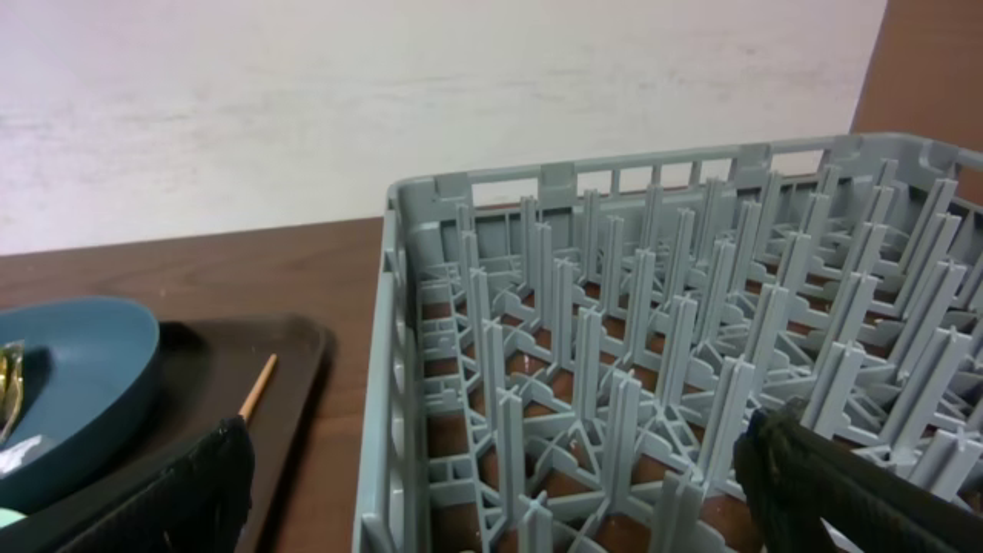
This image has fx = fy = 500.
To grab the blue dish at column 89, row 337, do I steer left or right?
Left

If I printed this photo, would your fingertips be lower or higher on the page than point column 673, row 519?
Higher

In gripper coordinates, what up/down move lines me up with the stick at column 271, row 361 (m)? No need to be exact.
Down: 0.14 meters

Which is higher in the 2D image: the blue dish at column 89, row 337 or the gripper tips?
The blue dish at column 89, row 337

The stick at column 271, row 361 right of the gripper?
No

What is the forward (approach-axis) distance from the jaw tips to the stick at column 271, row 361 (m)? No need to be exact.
0.24 meters

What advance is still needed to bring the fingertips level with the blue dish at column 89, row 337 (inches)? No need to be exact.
10 inches

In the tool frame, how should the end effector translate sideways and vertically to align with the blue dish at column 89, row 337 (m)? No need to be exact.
Left: 0.31 meters, down: 0.13 meters

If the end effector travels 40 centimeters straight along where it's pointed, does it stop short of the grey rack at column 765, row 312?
No

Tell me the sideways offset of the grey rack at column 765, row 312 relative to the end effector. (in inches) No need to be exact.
Right: 6 inches

